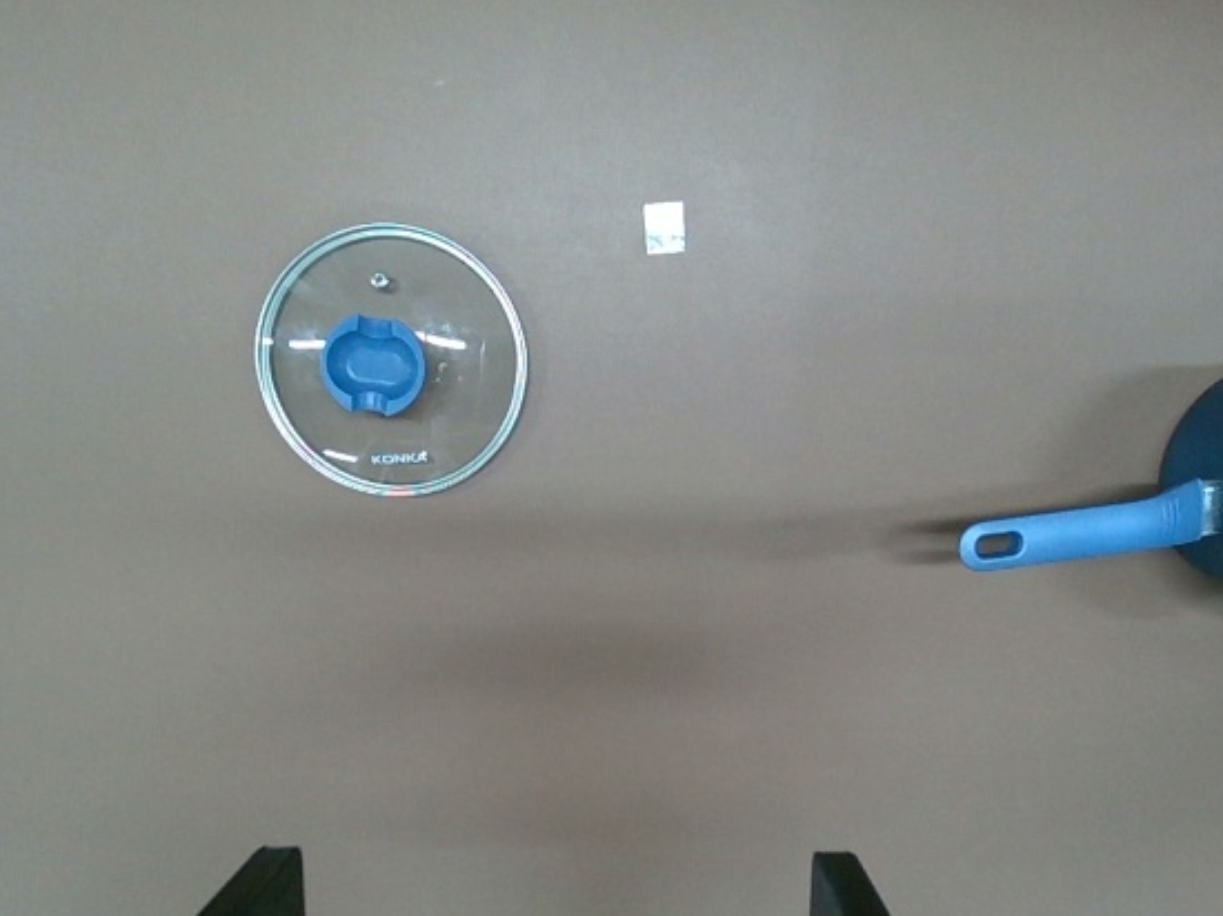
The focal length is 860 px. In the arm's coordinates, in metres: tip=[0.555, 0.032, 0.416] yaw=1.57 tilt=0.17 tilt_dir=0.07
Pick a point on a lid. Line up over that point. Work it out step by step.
Lid: pixel (394, 359)
Going straight down, the gripper lands at: (591, 472)
Offset right in the image ≈ -0.114 m
Offset up in the image ≈ 0.080 m
Image right, in the arm's axes = (cos(yaw), sin(yaw)) = (cos(1.57), sin(1.57)) = (0.001, 1.000)
Image up, in the arm's axes = (-sin(yaw), cos(yaw)) = (-1.000, 0.001)
Move = offset right × image right + offset up × image up = -0.114 × (0.001, 1.000) + 0.080 × (-1.000, 0.001) = (-0.080, -0.114) m
New position = tip + move = (0.555, 0.032) + (-0.080, -0.114) = (0.475, -0.082) m
Distance to move = √((-0.080)² + (-0.114)²) = 0.139 m
Lined up already (within 0.02 m)? 0.139 ≥ 0.02, so no
